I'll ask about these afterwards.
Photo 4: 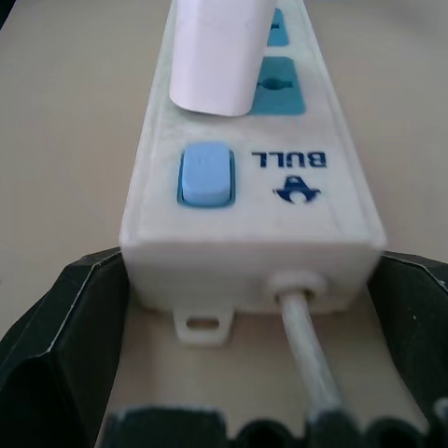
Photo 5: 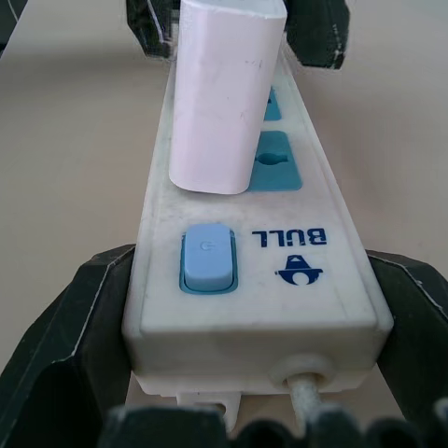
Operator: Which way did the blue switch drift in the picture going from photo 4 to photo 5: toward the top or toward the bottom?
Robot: toward the bottom
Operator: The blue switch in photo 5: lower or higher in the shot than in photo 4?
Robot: lower
